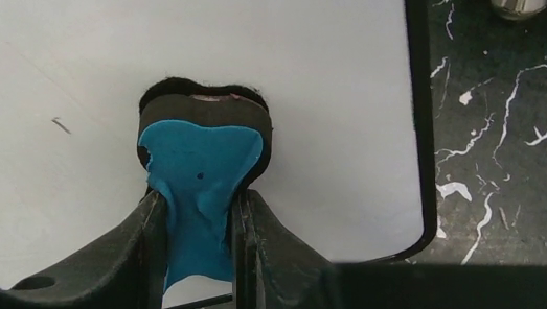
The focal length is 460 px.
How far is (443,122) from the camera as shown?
24.3 centimetres

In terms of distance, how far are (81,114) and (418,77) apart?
0.10 metres

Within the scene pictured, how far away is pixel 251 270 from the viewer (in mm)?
88

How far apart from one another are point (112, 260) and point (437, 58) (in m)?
0.21

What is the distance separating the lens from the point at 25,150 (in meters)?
0.13

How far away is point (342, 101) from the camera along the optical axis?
0.13 m

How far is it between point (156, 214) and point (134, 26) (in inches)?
1.90

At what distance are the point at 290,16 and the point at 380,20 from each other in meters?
0.02

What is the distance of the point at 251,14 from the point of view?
110 millimetres

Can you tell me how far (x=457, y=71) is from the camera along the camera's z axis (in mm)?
245

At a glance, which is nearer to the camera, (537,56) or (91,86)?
(91,86)

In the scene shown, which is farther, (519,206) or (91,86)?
(519,206)

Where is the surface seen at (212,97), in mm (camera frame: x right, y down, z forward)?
(-17, -16, 123)

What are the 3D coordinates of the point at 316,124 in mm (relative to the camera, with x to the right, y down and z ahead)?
(12, -9, 136)

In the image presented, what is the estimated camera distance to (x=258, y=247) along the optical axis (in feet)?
0.31

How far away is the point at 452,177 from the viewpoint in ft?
0.78

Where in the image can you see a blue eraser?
(201, 166)

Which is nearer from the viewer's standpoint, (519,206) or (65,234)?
(65,234)
